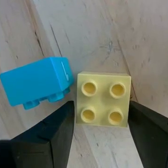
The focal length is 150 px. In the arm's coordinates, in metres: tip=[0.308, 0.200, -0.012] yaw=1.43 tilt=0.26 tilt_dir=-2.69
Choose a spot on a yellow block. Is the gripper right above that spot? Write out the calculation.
Yellow block: at (103, 99)
Where the gripper would land: (104, 109)
Offset right in the picture ≈ 0.000 m
Offset up in the picture ≈ 0.013 m
Picture right, in the arm's axes = (cos(yaw), sin(yaw)) = (cos(1.43), sin(1.43)) = (0.140, 0.990)
Picture up, in the arm's axes = (-sin(yaw), cos(yaw)) = (-0.990, 0.140)
Move = offset right × picture right + offset up × picture up = 0.000 × (0.140, 0.990) + 0.013 × (-0.990, 0.140) = (-0.013, 0.002) m
Target = tip + move = (0.308, 0.200) + (-0.013, 0.002) = (0.295, 0.202) m
Distance to move = √((-0.013)² + 0.002²) = 0.013 m
Lined up (within 0.02 m)? 0.013 < 0.02, so yes
